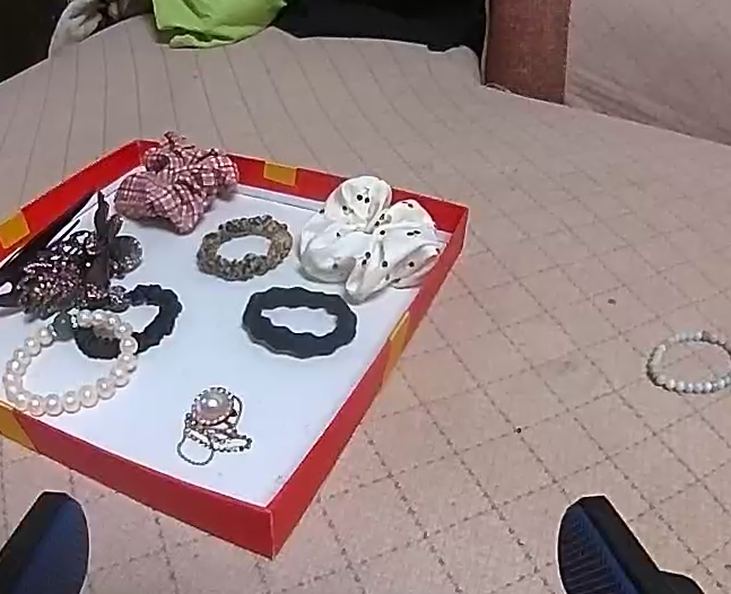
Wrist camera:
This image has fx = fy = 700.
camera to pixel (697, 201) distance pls 53.2 centimeters
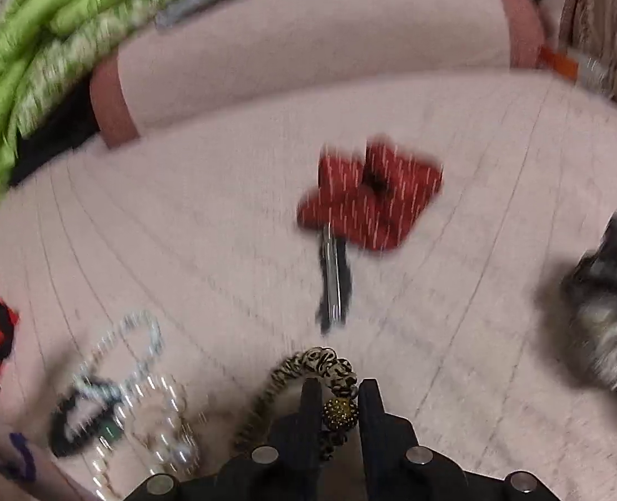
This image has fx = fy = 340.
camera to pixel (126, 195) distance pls 33.8 centimeters
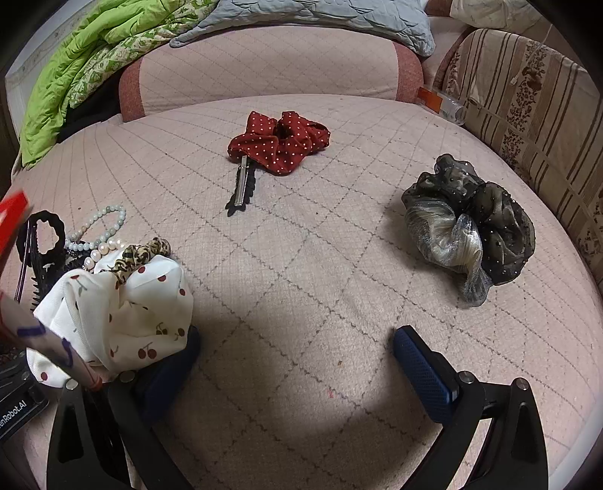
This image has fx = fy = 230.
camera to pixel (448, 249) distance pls 11.6 centimeters
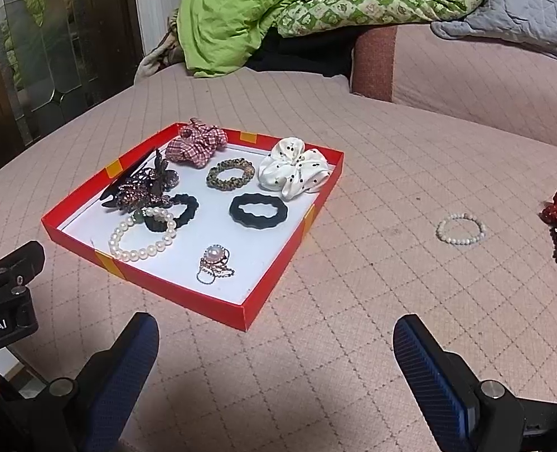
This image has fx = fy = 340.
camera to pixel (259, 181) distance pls 41.0 centimeters
